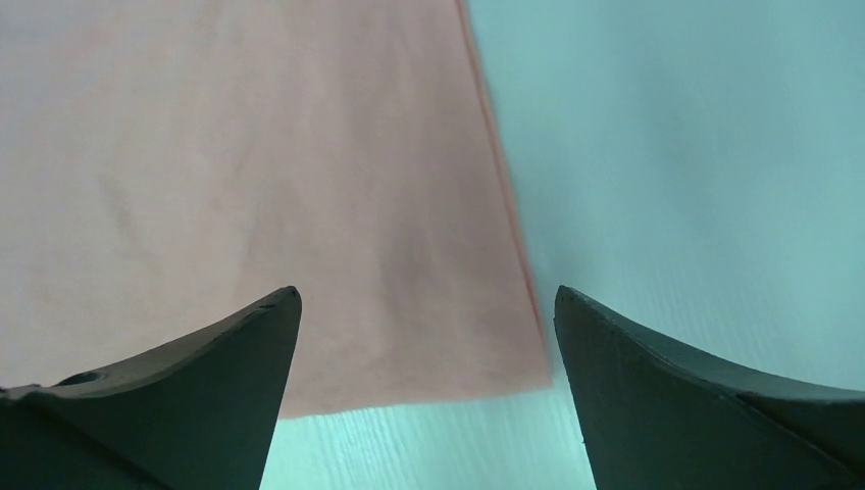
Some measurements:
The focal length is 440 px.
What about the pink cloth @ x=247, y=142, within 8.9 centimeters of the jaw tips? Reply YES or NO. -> NO
